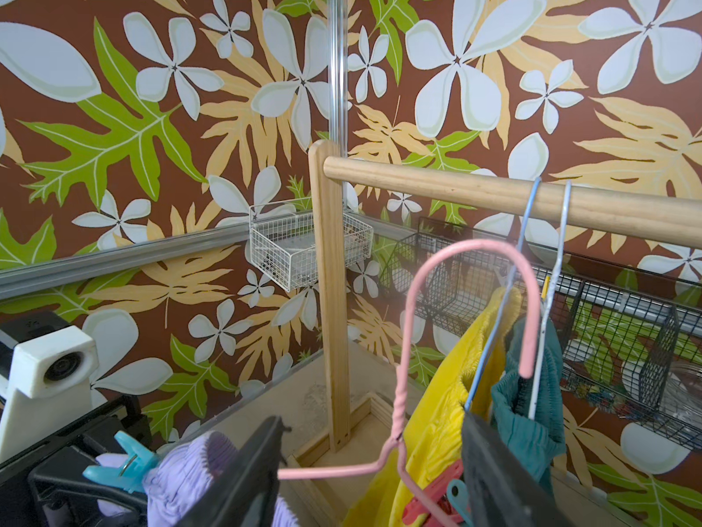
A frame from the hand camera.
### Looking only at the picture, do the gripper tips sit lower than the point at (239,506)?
no

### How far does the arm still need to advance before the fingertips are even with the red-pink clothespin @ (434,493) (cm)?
4.5 cm

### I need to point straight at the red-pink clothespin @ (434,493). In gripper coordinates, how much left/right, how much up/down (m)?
0.040 m to the right and 0.118 m down

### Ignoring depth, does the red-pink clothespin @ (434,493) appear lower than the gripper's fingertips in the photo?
yes

